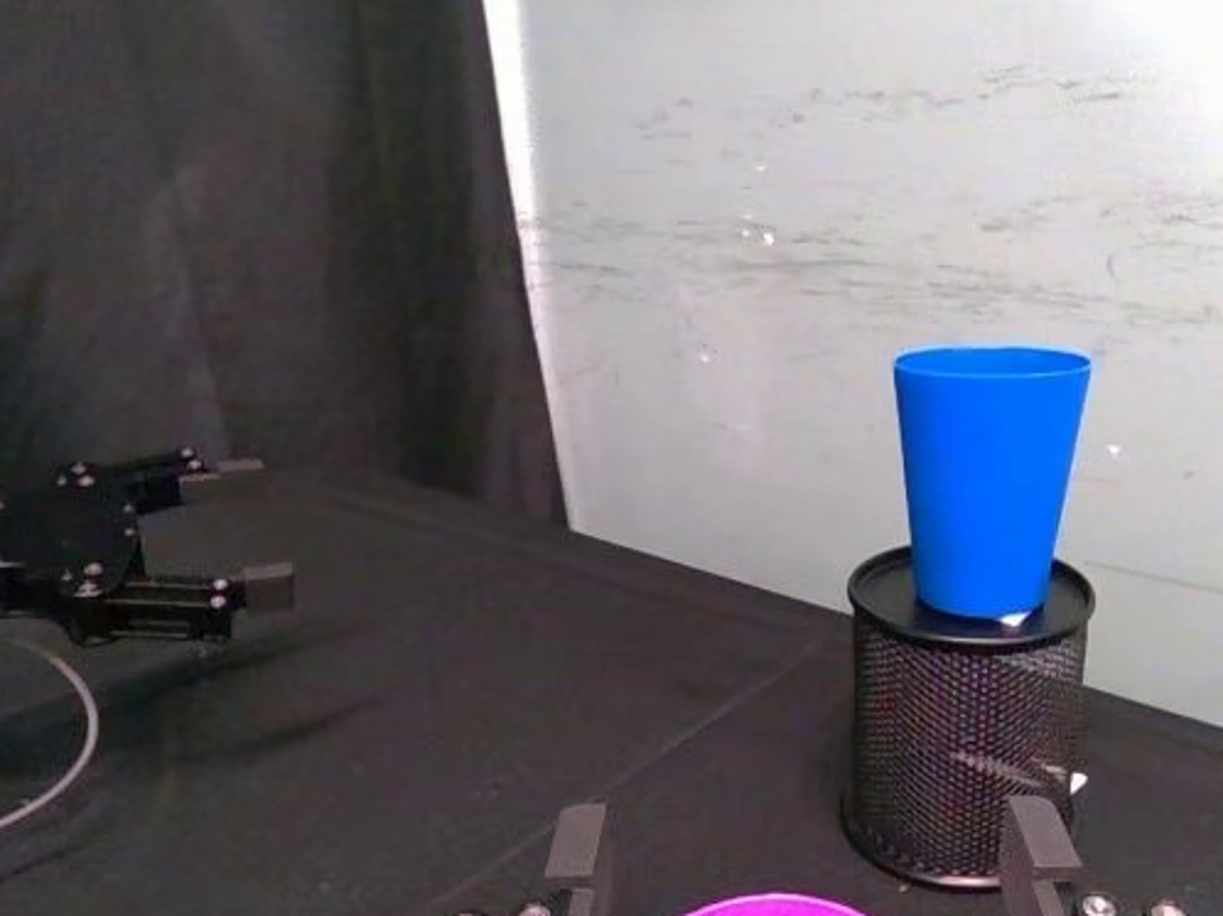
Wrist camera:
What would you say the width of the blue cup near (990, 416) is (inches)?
Probably around 2.0 in.
